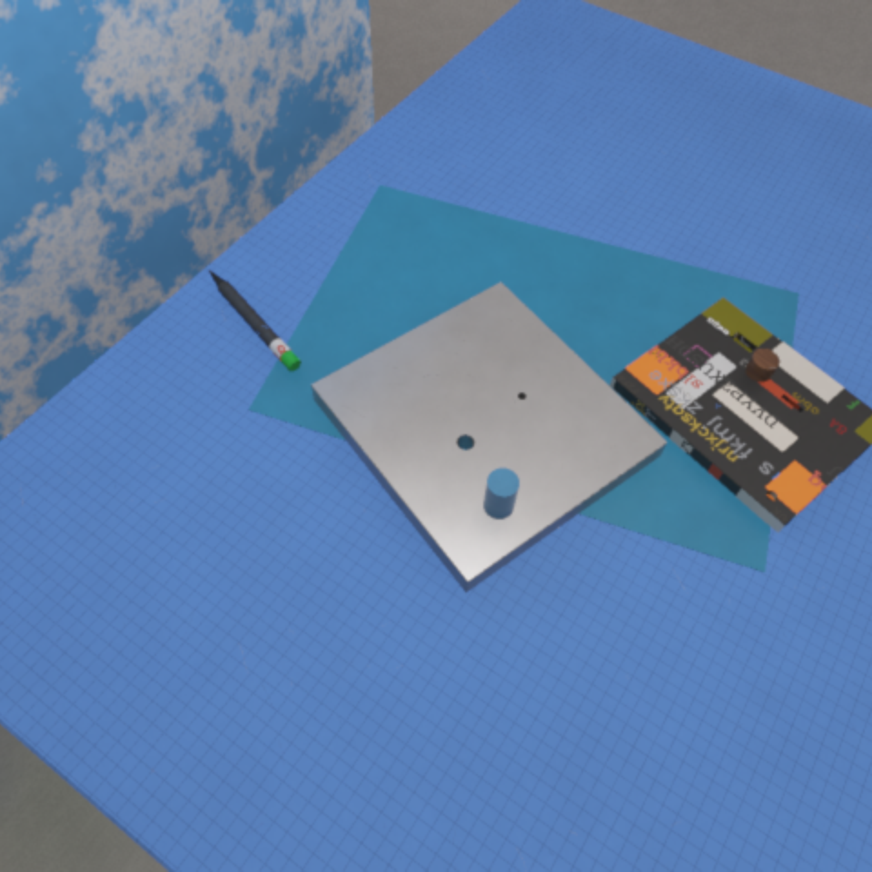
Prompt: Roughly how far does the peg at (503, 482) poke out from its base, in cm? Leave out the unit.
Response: 3

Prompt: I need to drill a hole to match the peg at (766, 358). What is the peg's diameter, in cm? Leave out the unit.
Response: 2

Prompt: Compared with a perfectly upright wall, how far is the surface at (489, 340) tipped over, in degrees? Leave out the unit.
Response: 90

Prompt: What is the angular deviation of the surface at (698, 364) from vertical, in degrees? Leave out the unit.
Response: 90

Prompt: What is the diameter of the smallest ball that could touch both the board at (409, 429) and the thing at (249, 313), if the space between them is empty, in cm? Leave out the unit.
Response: 3

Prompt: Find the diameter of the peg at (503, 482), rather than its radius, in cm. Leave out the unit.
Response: 2

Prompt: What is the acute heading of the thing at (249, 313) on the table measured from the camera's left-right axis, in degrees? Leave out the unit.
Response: 51

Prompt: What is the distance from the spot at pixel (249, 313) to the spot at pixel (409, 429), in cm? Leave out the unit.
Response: 16

